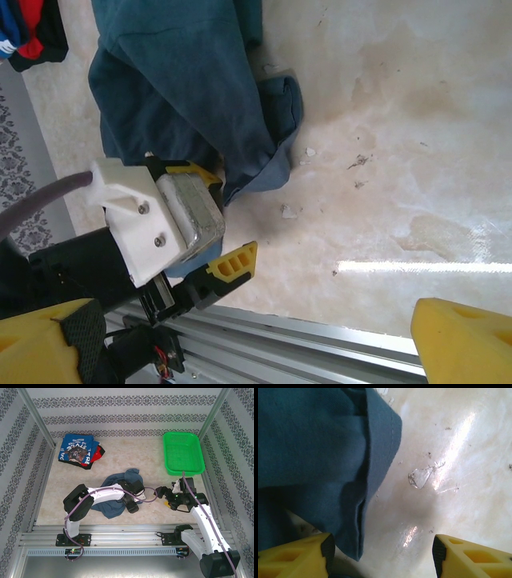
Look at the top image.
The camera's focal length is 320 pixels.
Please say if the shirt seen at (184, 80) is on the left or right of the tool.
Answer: Left.
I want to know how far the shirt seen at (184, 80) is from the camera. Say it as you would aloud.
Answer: Nine inches.
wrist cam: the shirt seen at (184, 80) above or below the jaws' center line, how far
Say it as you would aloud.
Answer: Two inches up.
